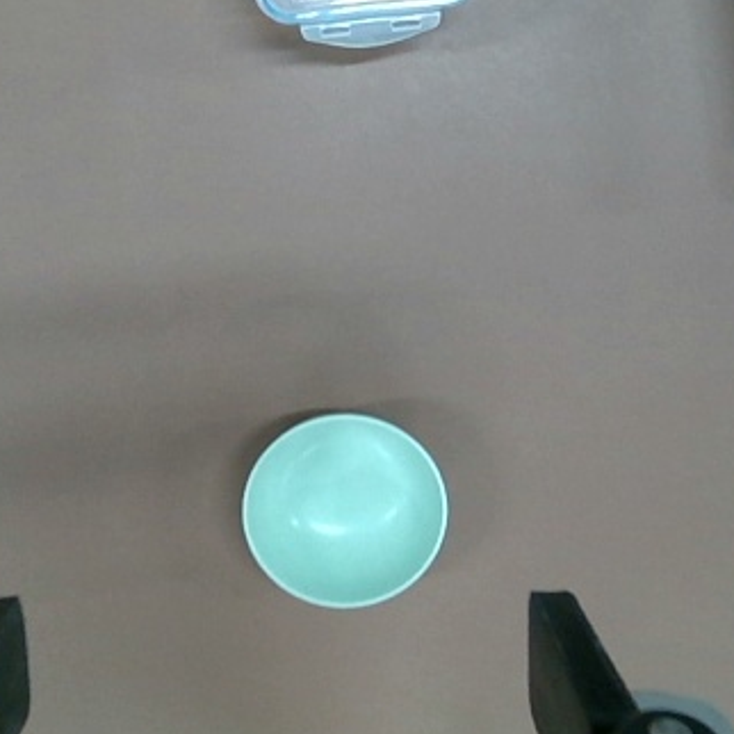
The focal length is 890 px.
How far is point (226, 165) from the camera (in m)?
0.586
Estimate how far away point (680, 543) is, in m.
0.631
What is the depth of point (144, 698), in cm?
65.4
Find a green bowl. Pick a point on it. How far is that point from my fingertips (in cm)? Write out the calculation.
Where the fingertips would meet: pixel (278, 612), depth ~ 16.4 cm
Green bowl: pixel (343, 493), depth ~ 61.9 cm
Forward = object depth - fingertip depth = 61.9 - 16.4 = 45.5 cm
Right of the fingertips ~ 1.6 cm
Down from the fingertips ~ 8.2 cm
Total distance = sqrt(forward**2 + right**2 + down**2) = sqrt(45.5**2 + 1.6**2 + 8.2**2) = 46.3 cm
